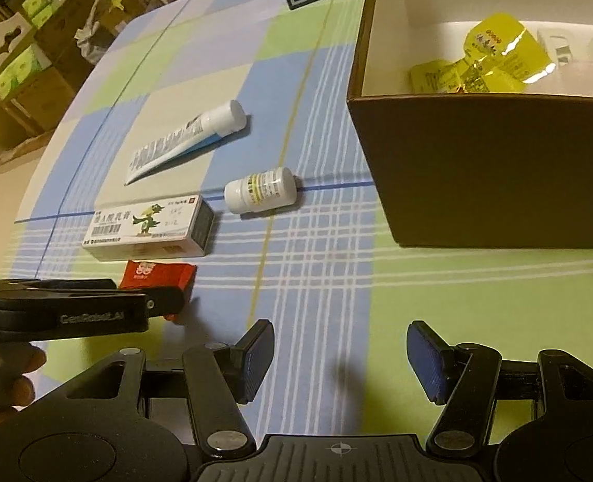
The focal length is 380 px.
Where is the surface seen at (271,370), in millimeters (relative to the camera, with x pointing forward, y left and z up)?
(225, 16, -78)

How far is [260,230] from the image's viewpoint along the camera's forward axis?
28.0 centimetres

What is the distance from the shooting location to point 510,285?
196 millimetres

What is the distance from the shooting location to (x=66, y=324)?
0.159 metres

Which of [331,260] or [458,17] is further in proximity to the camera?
[458,17]

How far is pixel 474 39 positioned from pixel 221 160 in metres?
0.234

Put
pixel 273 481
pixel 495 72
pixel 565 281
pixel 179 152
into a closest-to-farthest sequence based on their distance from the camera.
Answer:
1. pixel 273 481
2. pixel 565 281
3. pixel 495 72
4. pixel 179 152

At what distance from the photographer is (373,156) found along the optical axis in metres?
0.163

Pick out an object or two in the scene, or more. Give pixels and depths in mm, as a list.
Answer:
- matt brown cardboard box (549, 168): 136 mm

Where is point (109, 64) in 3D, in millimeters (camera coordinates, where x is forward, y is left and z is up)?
(557, 325, 293)

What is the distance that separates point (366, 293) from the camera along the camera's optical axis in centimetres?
22.8

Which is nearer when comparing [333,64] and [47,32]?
[333,64]

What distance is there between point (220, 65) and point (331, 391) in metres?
0.369

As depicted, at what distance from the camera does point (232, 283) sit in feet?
0.875

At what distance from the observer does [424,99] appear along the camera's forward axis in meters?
0.125

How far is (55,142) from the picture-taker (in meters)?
0.499

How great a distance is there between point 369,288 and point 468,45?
206 mm

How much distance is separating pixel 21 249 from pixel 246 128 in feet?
1.102
